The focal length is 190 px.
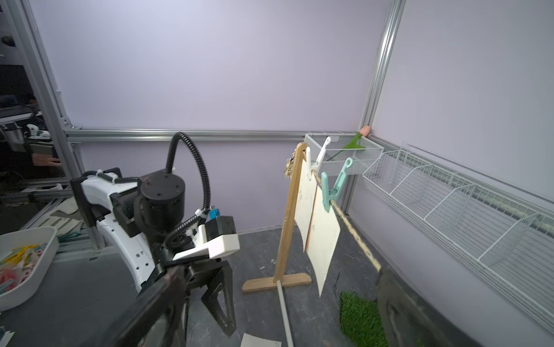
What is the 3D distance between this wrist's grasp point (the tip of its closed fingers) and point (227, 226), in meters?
0.18

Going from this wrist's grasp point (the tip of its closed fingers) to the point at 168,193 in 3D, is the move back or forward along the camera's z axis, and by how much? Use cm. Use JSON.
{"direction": "forward", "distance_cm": 17.6}

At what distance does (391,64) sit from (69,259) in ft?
4.25

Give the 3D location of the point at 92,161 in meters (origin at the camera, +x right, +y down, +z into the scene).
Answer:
(-0.567, -0.019, 0.590)

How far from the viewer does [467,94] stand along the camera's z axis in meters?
0.53

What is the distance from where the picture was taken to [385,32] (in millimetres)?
727

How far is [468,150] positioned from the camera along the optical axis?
52.8 centimetres

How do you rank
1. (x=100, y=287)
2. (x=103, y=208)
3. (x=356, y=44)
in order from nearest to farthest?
(x=103, y=208) → (x=100, y=287) → (x=356, y=44)

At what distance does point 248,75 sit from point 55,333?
80.0cm

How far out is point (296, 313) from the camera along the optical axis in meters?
0.56

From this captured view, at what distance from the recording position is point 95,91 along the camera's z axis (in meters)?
0.53

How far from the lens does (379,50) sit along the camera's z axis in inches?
29.46

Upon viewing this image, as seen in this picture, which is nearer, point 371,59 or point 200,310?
point 200,310

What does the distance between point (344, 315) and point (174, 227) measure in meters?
0.49

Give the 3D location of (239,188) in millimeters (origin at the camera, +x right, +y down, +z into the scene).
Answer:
(-157, 71, 771)

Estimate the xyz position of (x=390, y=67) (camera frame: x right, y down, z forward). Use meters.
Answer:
(0.436, -0.367, 0.757)

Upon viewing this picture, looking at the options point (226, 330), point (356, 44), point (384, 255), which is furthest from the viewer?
point (384, 255)

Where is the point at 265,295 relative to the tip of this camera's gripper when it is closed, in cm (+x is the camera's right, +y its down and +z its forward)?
(-4.1, 30.9, 49.8)

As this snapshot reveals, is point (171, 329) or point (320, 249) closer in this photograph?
point (171, 329)

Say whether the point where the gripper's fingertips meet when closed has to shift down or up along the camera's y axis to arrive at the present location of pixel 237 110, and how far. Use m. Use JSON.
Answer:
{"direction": "up", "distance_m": 0.238}

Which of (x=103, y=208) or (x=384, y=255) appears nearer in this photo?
(x=103, y=208)

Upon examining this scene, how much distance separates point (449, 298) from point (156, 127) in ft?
3.32

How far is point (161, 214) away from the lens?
264 mm

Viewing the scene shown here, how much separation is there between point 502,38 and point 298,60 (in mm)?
516

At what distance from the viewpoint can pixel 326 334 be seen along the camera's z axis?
0.52 metres

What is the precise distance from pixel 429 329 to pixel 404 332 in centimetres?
1.9

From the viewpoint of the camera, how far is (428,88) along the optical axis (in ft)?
2.05
